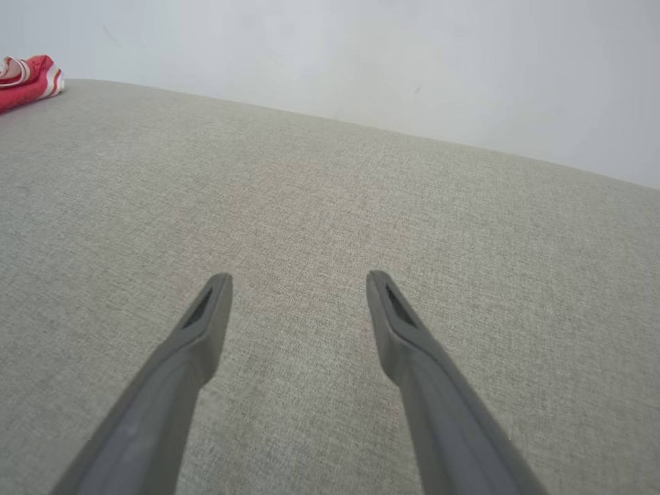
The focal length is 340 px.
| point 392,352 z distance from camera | 84 mm |
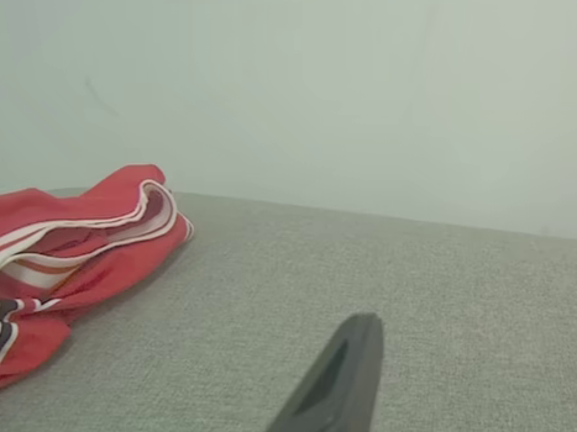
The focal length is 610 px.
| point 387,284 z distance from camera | 367 mm |
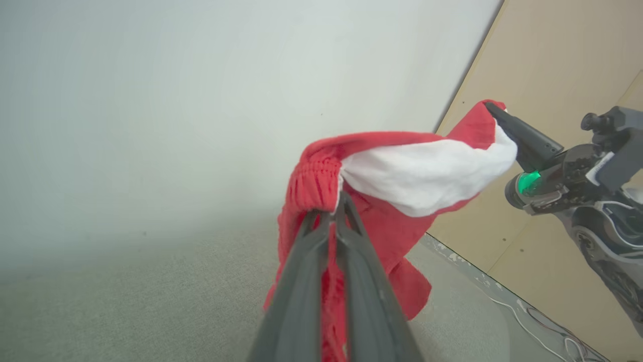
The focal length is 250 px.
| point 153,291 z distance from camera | 336 mm |
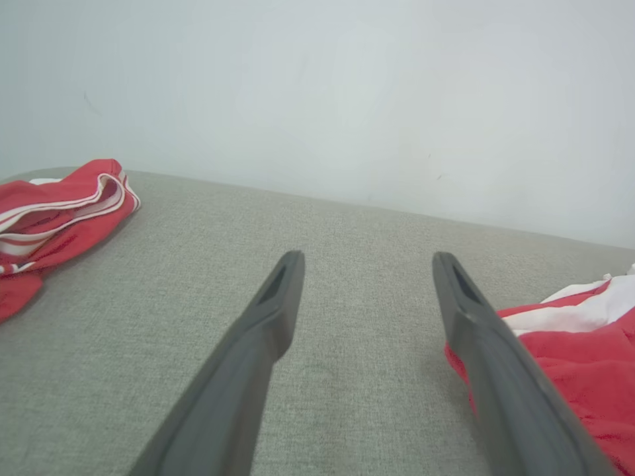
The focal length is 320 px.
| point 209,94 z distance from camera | 544 mm |
